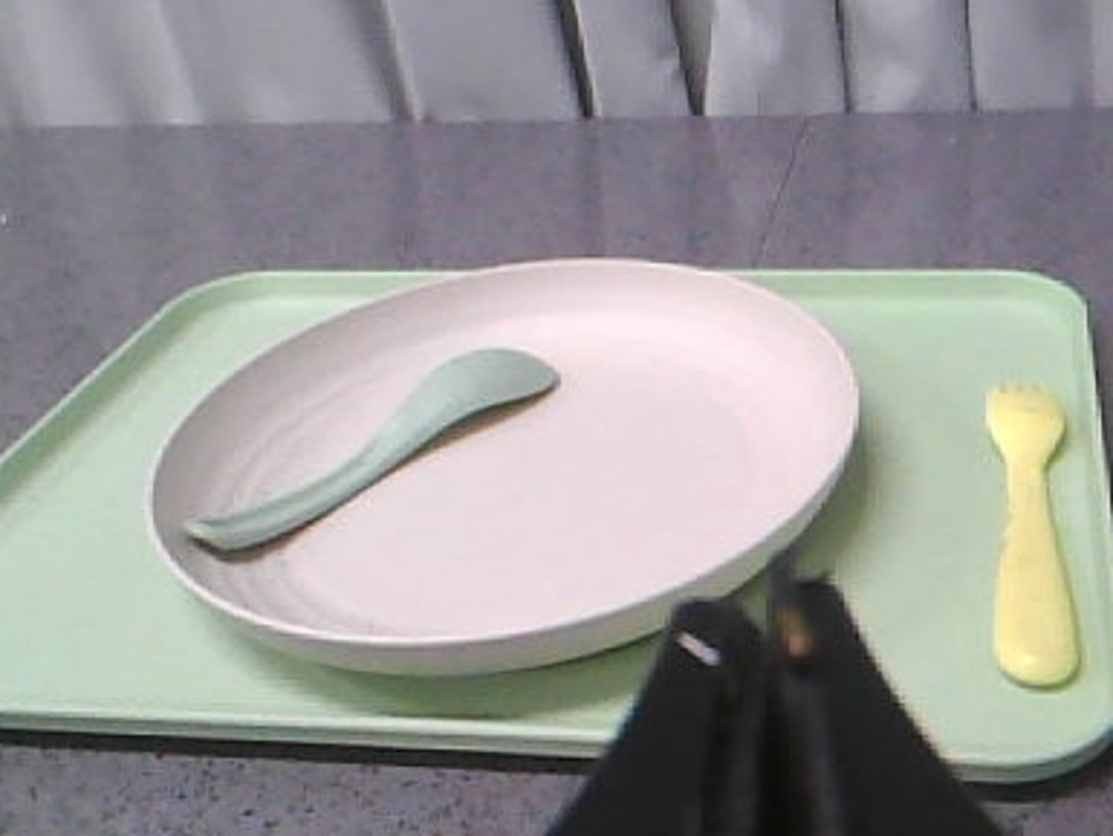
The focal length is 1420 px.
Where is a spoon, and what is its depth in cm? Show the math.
Pixel: (385, 449)
Edge pixels: (197, 544), (532, 357)
Size in pixels = √((532 − 197)² + (544 − 357)²) = 384 px
True size ≈ 13.7 cm
Depth = focal length × true size / size in pixels = 1420 × 13.7 / 384 = 50.7 cm
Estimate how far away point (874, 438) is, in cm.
48.7
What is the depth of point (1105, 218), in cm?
63.9
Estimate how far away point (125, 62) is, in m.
0.860
